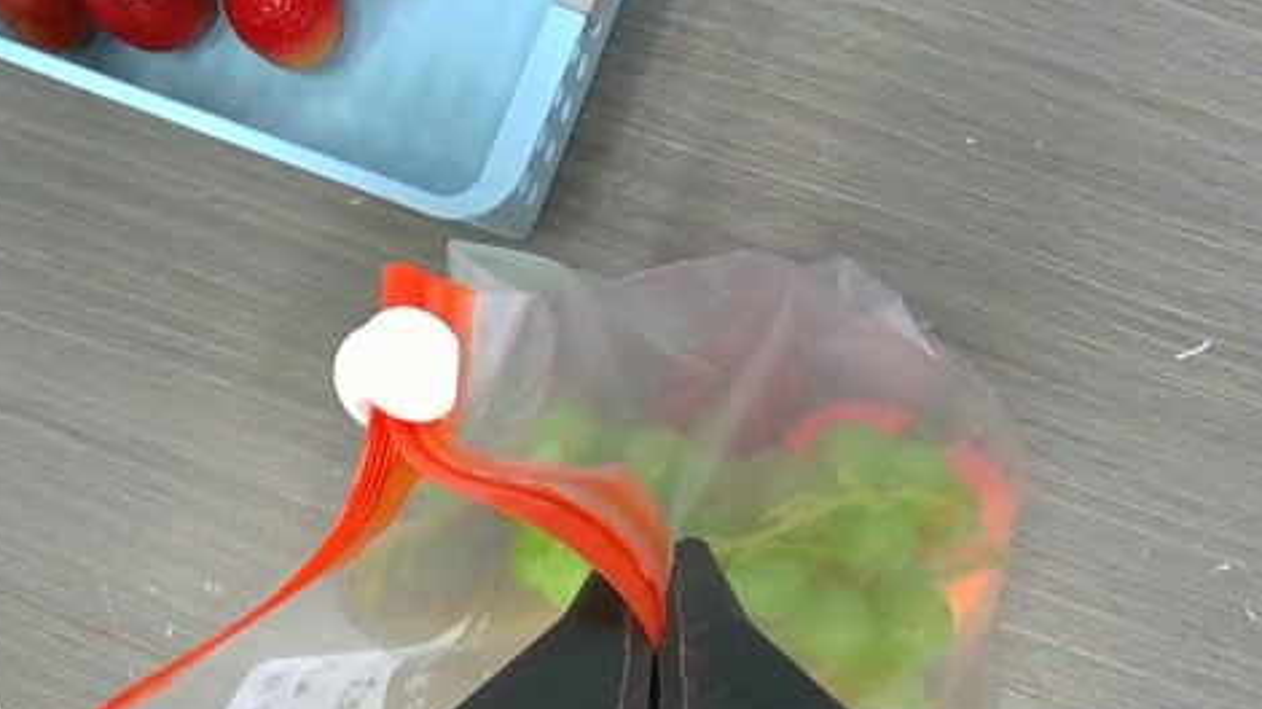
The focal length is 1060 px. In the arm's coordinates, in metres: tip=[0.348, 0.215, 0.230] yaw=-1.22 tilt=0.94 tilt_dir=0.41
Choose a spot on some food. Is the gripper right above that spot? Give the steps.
Food: pixel (285, 4)
Where the gripper would land: (721, 524)
Gap right in the image ≈ -0.139 m
Gap up in the image ≈ 0.169 m
Image right, in the arm's axes = (cos(yaw), sin(yaw)) = (cos(-1.22), sin(-1.22)) = (0.344, -0.939)
Image up, in the arm's axes = (-sin(yaw), cos(yaw)) = (0.939, 0.344)
Move = gap right × image right + gap up × image up = -0.139 × (0.344, -0.939) + 0.169 × (0.939, 0.344) = (0.111, 0.189) m
Target = tip + move = (0.348, 0.215) + (0.111, 0.189) = (0.459, 0.404) m
Distance to move = √(0.111² + 0.189²) = 0.219 m
Lined up (within 0.02 m)? 0.219 ≥ 0.02, so no
